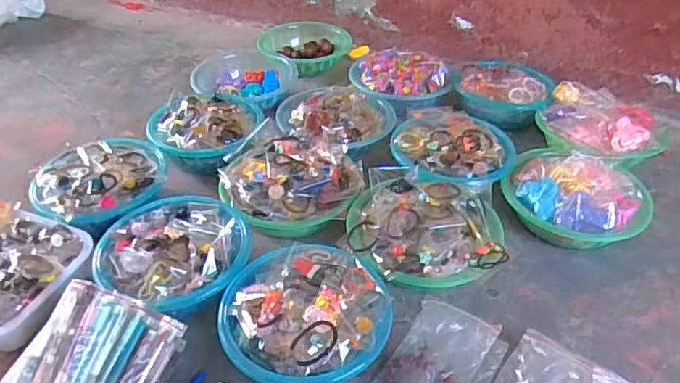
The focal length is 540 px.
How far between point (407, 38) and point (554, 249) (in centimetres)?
74.0

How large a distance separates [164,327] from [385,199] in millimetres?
387

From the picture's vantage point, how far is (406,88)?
1190 millimetres

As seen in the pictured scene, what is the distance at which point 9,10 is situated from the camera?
5.124 feet

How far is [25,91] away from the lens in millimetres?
1314

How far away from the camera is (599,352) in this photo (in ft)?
2.46

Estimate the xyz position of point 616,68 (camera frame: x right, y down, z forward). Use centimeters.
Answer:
(62.7, -27.9, 123.1)

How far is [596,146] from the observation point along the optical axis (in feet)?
3.29

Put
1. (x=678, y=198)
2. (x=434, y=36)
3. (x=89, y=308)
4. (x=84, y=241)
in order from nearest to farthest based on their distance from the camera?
(x=89, y=308) → (x=84, y=241) → (x=678, y=198) → (x=434, y=36)

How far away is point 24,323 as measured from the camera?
714mm

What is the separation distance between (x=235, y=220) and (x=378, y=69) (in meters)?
0.56

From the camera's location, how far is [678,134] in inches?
48.88

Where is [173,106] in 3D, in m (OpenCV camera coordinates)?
(-0.335, -0.171, 1.091)

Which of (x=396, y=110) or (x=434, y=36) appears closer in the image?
(x=396, y=110)

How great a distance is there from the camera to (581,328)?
0.78 metres

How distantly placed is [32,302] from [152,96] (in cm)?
69.9

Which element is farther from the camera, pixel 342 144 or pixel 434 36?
pixel 434 36

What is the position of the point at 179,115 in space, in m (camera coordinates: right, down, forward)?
(-0.307, -0.145, 1.038)

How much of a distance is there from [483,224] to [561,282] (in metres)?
0.15

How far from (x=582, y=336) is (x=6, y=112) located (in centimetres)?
125.7

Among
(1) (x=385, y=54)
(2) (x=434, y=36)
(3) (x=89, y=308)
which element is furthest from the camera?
(2) (x=434, y=36)

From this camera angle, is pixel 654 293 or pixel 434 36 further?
pixel 434 36

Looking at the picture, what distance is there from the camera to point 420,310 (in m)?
0.77
